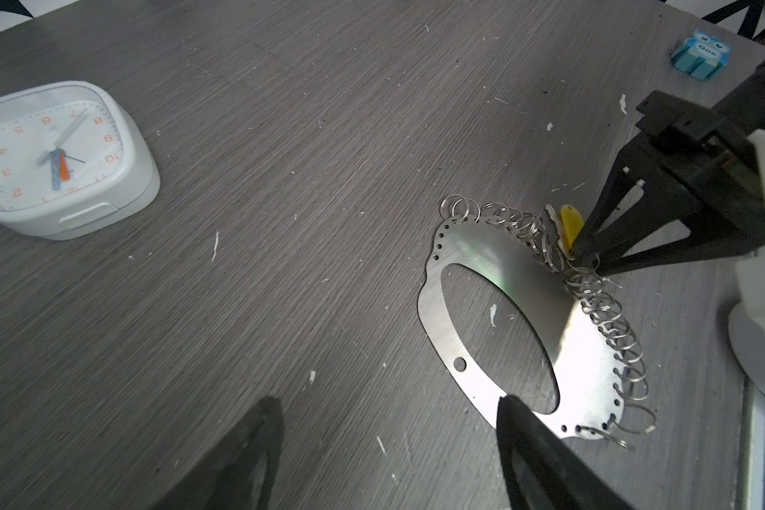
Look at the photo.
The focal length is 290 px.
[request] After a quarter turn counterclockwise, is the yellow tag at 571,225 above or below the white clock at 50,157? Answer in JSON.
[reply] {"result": "above"}
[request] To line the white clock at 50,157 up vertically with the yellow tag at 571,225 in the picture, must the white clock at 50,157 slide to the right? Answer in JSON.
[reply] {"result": "yes"}
